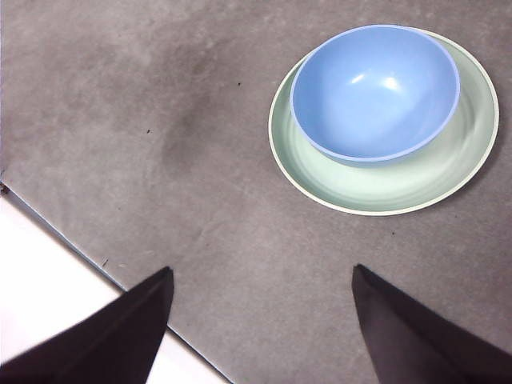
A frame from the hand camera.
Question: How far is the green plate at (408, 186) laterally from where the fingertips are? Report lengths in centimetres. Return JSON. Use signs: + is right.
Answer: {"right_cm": 13.1}

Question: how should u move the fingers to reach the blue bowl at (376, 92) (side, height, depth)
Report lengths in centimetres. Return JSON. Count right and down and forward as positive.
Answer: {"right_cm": 11.6, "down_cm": -3.2, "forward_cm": 27.8}

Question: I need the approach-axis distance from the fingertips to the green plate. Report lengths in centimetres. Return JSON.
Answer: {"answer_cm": 20.0}

